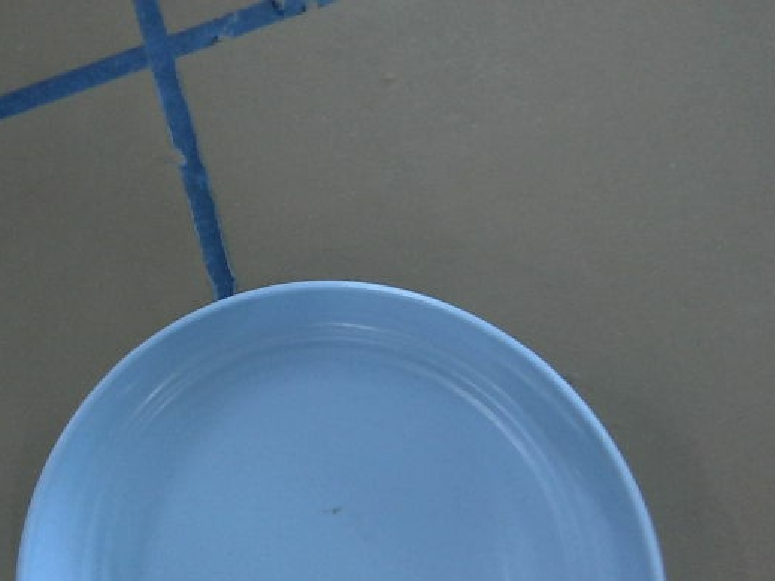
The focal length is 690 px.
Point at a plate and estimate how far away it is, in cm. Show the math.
Position in the image: (318, 462)
Edges: (33, 499), (641, 499)
Span in pixels = 641 - 33 = 608 px
Real span ~ 19.3 cm
Depth = focal length * real span / span in pixels = 690 * 19.3 / 608 = 21.9 cm
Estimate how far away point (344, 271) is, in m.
0.25
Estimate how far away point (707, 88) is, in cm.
24.1
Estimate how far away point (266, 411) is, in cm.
24.5
